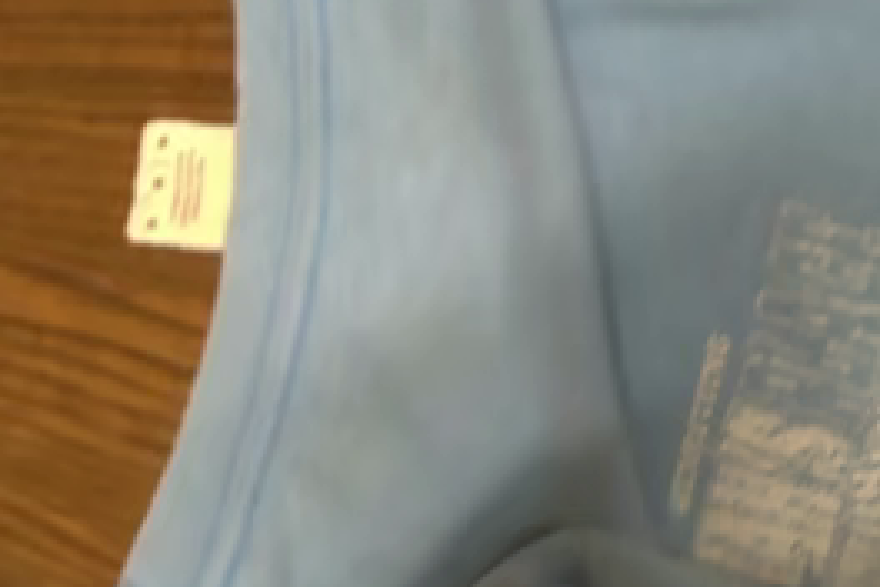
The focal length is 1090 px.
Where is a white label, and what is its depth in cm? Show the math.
Pixel: (188, 151)
Endpoints: (176, 245), (188, 125)
Size in pixels = √((188 - 176)² + (245 - 125)²) = 121 px
Actual size ≈ 2.5 cm
Depth = focal length · actual size / size in pixels = 1090 · 2.5 / 121 = 22.5 cm
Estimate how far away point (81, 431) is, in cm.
23.7
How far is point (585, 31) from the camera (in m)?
0.208
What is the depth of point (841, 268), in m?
0.196
